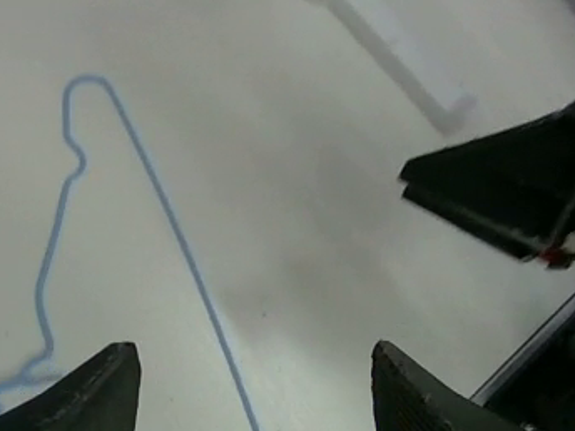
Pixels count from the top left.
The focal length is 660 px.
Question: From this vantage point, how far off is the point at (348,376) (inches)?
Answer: About 19.9 in from the camera.

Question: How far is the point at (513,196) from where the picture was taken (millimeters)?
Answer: It's 328 mm away.

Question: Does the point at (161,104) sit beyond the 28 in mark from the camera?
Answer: No.

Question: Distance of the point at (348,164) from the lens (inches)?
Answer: Somewhere near 22.0 in.

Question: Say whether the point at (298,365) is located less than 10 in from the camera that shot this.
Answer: No.

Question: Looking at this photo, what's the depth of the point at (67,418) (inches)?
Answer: I'd say 3.7 in.

